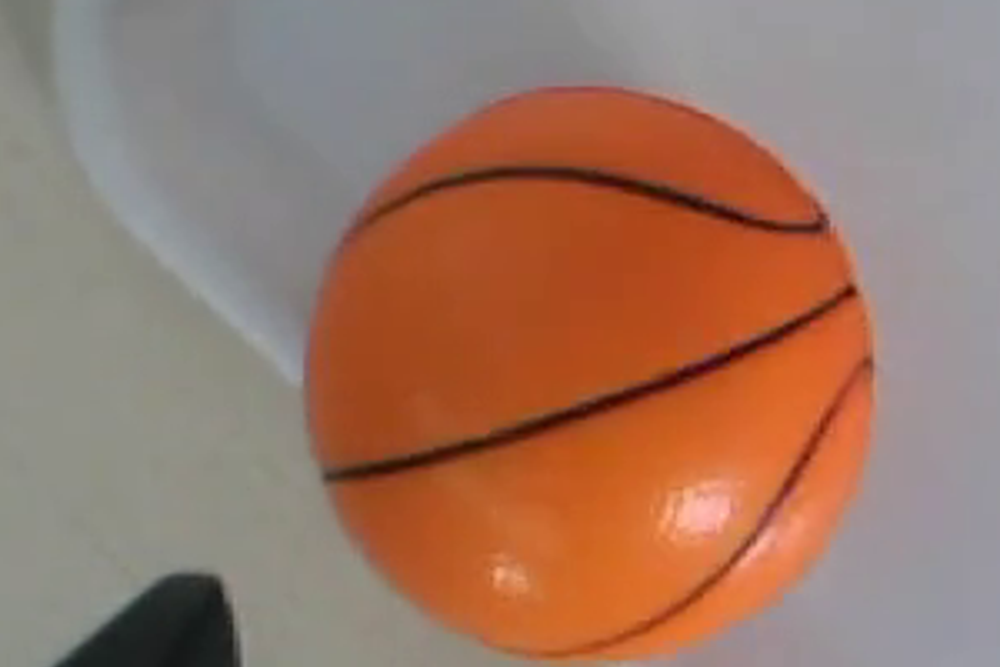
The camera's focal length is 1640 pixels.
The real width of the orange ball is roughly 53 mm.
